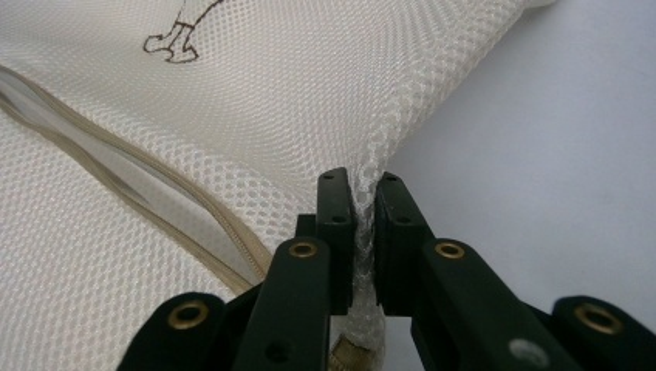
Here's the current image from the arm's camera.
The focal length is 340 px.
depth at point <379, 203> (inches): 3.4
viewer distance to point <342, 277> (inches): 3.1
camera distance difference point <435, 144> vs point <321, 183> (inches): 2.5
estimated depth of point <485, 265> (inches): 2.5
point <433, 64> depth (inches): 4.4
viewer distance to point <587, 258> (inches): 5.1
